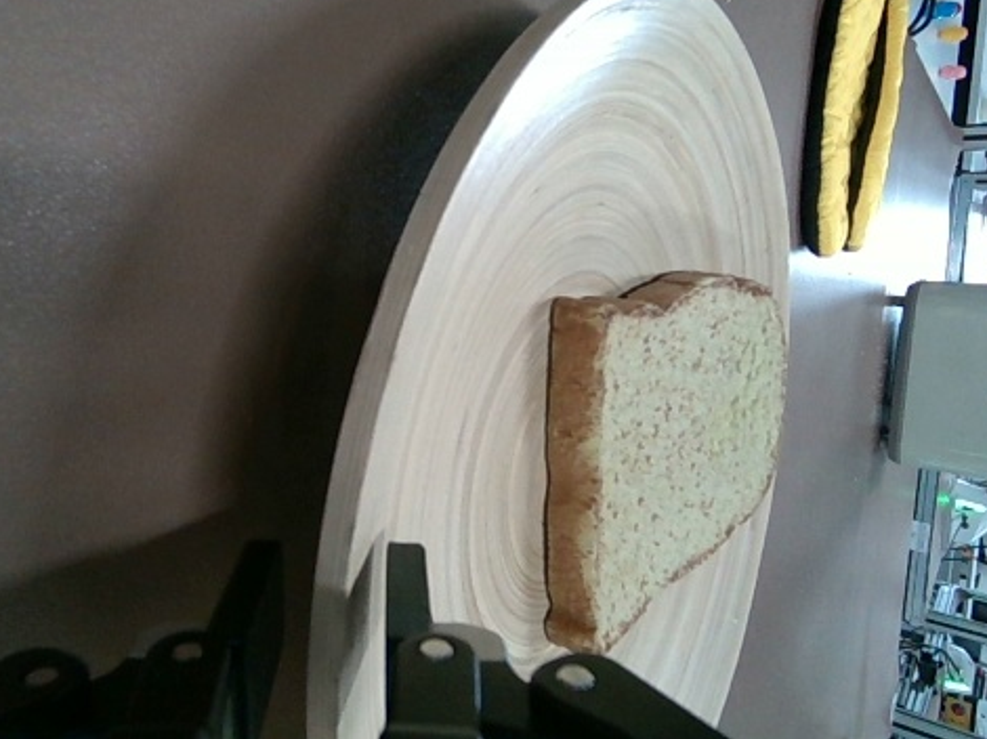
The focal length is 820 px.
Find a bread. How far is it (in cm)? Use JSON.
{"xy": [664, 397], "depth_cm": 27.7}
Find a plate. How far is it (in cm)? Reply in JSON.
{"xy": [610, 162], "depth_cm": 25.2}
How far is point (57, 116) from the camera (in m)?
0.138
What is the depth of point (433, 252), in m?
0.148
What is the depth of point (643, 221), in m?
0.284
